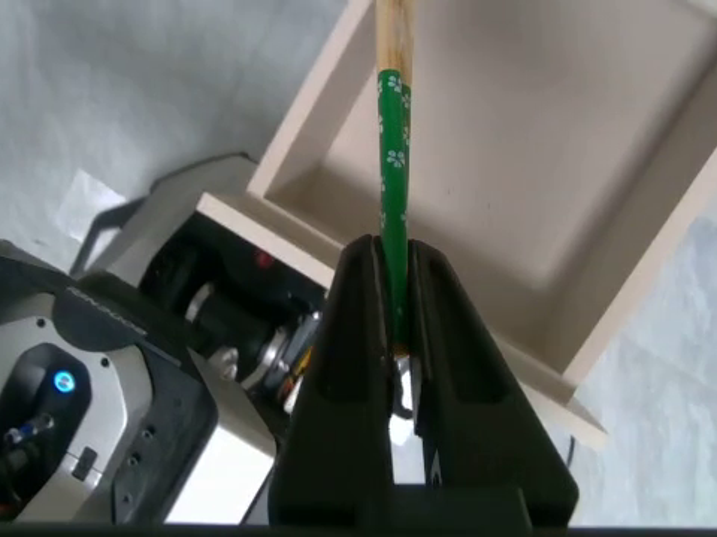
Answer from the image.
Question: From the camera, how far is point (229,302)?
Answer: 32.0 in.

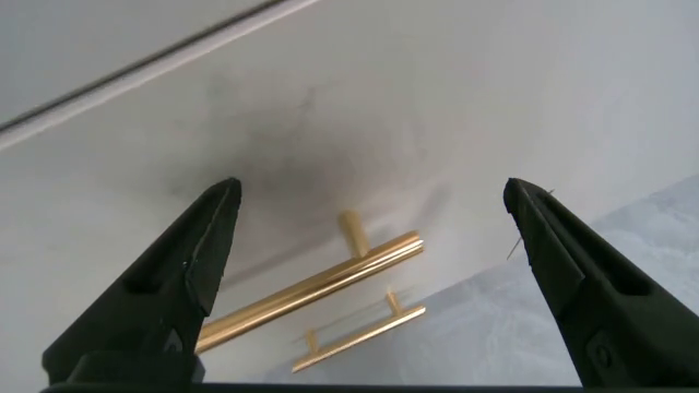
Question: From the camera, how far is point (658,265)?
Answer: 20.3 in.

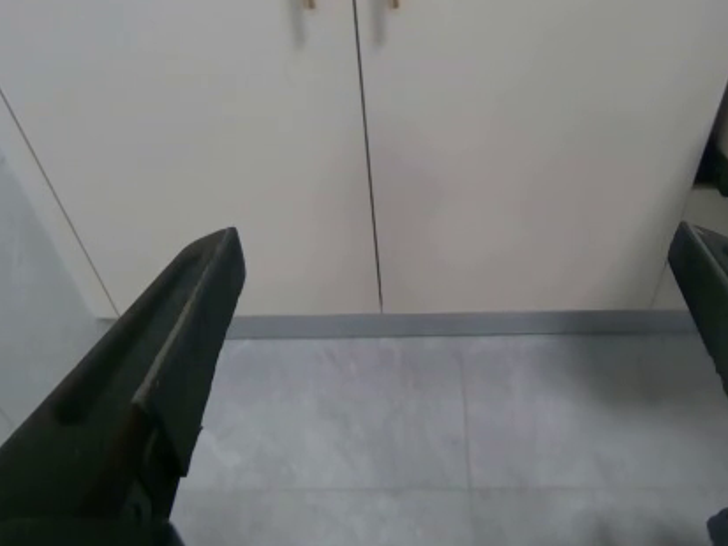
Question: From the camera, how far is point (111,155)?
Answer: 27.1 in.

